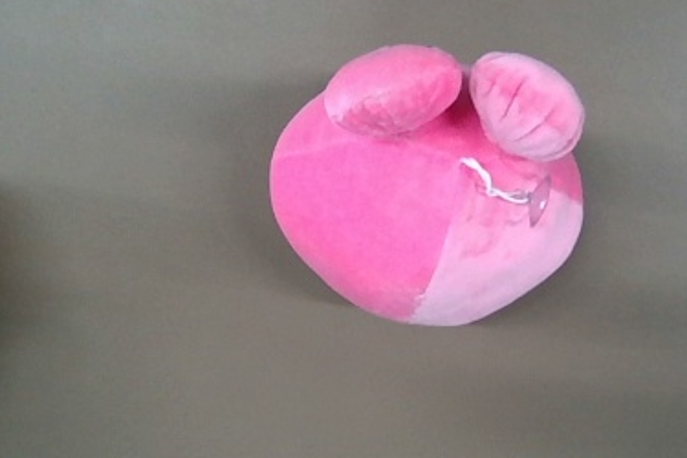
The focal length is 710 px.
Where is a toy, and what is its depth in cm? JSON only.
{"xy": [424, 182], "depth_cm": 34.7}
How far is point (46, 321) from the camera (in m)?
0.515
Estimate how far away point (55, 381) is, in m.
0.523
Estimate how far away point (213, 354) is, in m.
0.517
